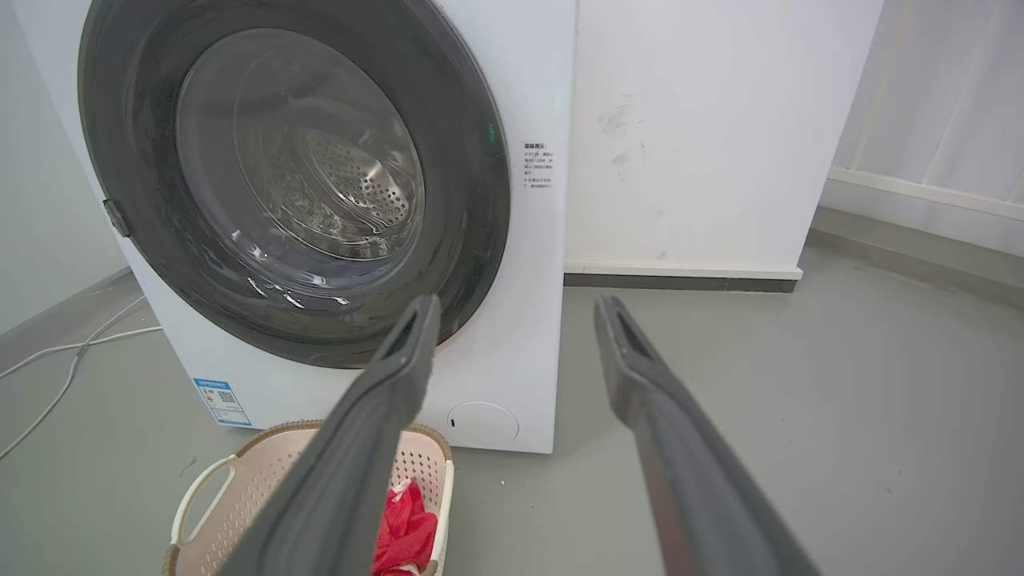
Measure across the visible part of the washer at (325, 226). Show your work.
Physical size ≈ 54.1 cm
Opposite edges: (113, 226), (564, 226)
Size in the image = 564 − 113 = 451 px
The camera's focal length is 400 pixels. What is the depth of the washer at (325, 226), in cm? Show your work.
Distance from the camera = focal length × physical size / size in the image = 400 × 54.1 / 451 = 48.0 cm
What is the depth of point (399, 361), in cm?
9.0
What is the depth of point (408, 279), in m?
0.48
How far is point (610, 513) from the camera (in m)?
0.60
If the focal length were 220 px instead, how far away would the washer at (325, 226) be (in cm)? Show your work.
Distance from the camera = focal length × physical size / size in the image = 220 × 54.1 / 451 = 26.4 cm
